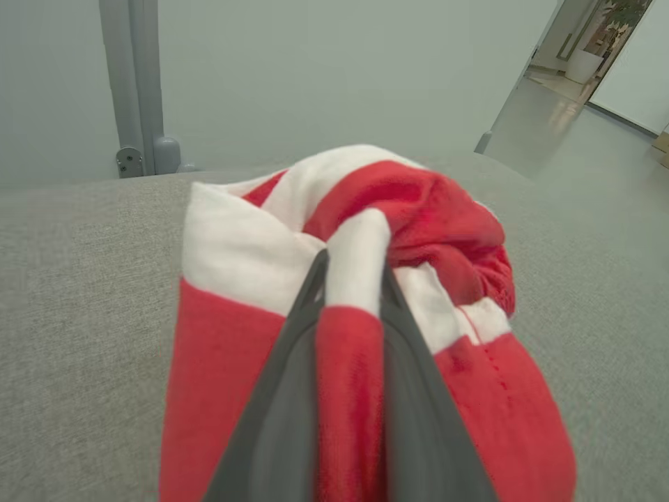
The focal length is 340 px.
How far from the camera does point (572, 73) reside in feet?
11.636

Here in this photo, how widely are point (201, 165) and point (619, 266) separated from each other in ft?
2.158

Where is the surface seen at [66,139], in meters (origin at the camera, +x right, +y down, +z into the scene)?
(-0.388, -0.162, 0.484)

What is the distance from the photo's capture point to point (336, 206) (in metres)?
0.097

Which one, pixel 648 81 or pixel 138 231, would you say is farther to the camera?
pixel 648 81

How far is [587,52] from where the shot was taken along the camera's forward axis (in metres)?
3.375

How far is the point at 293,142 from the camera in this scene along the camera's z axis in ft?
2.378

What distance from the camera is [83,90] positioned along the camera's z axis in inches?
17.99

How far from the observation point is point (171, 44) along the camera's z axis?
488mm

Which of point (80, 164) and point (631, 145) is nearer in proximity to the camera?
point (80, 164)

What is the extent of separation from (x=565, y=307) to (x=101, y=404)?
1.093 feet

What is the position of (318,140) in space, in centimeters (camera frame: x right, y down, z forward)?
(-3.5, -24.6, 75.2)

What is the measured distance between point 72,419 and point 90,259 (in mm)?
101

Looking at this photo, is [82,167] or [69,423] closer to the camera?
[69,423]

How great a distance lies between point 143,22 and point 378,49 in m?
0.427

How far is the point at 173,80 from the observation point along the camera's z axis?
1.713ft

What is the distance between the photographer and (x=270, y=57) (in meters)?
0.575

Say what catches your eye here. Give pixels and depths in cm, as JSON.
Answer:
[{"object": "garment", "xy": [381, 208], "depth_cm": 9.2}]
